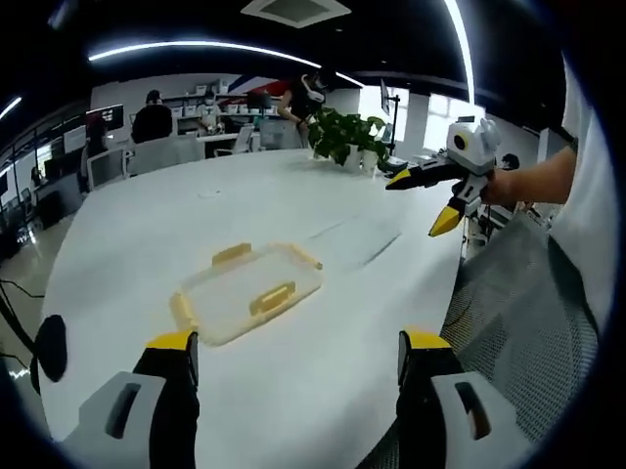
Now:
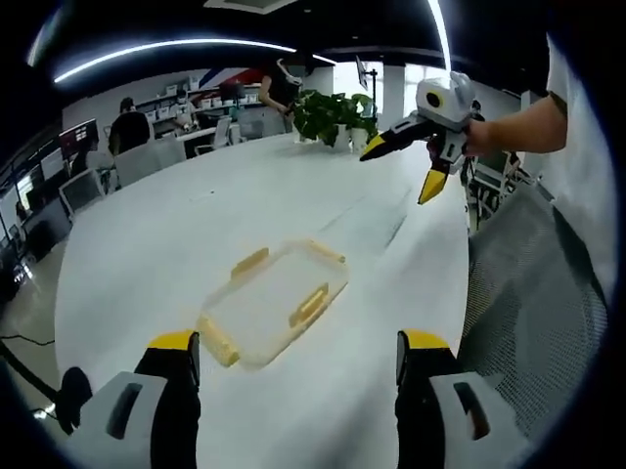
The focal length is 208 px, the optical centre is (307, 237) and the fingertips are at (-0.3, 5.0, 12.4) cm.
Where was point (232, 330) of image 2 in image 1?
[200, 309]
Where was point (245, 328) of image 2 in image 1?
[212, 309]
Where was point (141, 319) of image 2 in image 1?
[125, 287]
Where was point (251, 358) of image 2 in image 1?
[210, 336]
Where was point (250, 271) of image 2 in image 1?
[231, 262]
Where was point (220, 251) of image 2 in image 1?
[211, 242]
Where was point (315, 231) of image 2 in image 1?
[303, 238]
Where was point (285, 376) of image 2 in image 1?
[240, 359]
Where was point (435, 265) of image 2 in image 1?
[416, 284]
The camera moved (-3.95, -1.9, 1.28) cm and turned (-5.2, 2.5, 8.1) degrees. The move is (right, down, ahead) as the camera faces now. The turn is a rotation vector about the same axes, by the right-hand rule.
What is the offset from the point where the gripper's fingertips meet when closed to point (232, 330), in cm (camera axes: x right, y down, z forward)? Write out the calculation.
In image 1: (200, 309)
Lens distortion: too large to triangulate
Depth by eye: about 19.8 cm
Right of the camera: about -8.1 cm
Down from the camera: about 10.1 cm
Offset = (right, down, depth) - fingertips = (-8.1, 10.1, 19.8) - (-0.3, 5.0, 12.4) = (-7.8, 5.1, 7.4) cm
Would closing now pinch that exact spot? no
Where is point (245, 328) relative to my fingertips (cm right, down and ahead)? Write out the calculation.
In image 1: (212, 309)
Lens distortion: too large to triangulate
Depth by eye: about 20.2 cm
Right of the camera: about -6.7 cm
Down from the camera: about 9.9 cm
Offset = (right, down, depth) - fingertips = (-6.7, 9.9, 20.2) - (-0.3, 5.0, 12.4) = (-6.4, 4.9, 7.8) cm
Would closing now pinch that exact spot? no
